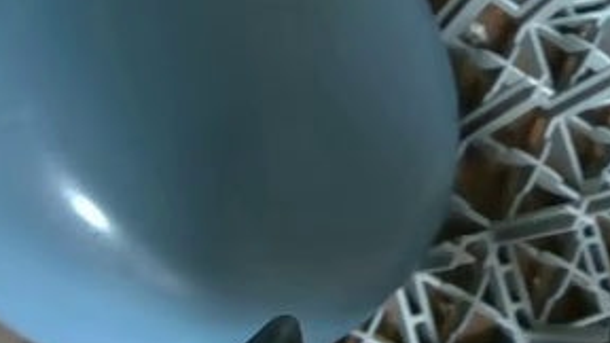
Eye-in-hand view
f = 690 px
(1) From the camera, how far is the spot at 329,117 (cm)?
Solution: 21.7 centimeters
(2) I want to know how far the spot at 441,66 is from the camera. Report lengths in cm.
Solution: 26.0 centimeters
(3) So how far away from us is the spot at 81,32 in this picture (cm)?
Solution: 18.0 centimeters
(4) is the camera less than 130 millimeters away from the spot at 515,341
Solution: No
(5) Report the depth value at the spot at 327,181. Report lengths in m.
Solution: 0.214 meters
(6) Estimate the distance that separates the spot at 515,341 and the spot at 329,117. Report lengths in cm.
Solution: 16.7 centimeters
